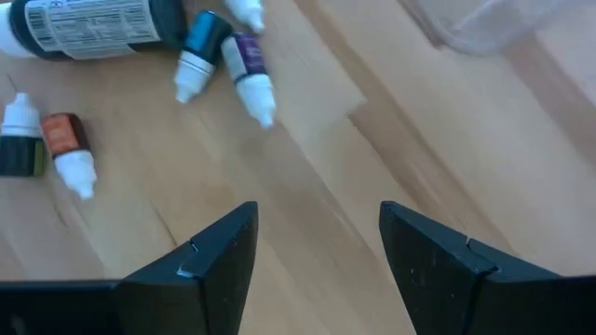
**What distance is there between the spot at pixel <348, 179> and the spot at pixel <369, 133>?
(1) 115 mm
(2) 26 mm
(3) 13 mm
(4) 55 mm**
2

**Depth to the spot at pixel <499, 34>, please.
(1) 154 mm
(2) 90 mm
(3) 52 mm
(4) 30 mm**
1

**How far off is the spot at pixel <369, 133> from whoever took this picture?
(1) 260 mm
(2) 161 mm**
2

